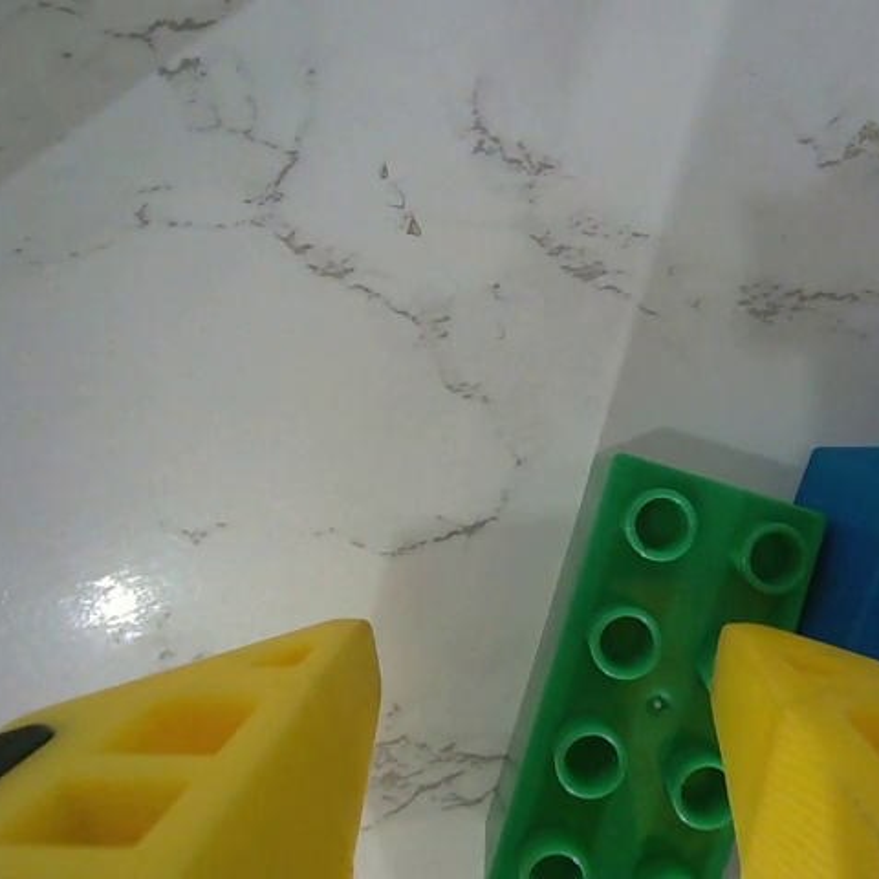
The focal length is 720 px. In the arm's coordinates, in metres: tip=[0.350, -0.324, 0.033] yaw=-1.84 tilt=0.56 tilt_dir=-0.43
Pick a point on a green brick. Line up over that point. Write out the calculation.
Green brick: at (610, 792)
Where the gripper would land: (548, 659)
Offset right in the image ~ 0.009 m
Offset up in the image ~ -0.016 m
Image right, in the arm's axes = (cos(yaw), sin(yaw)) = (cos(-1.84), sin(-1.84)) = (-0.266, -0.964)
Image up, in the arm's axes = (-sin(yaw), cos(yaw)) = (0.964, -0.266)
Move = offset right * image right + offset up * image up = 0.009 * (-0.266, -0.964) + (-0.016) * (0.964, -0.266) = (-0.018, -0.004) m
Target = tip + move = (0.350, -0.324) + (-0.018, -0.004) = (0.332, -0.328) m
Length of the move = sqrt((-0.018)**2 + (-0.004)**2) = 0.018 m
Already lined up (within 0.02 m)? 0.018 < 0.02, so yes
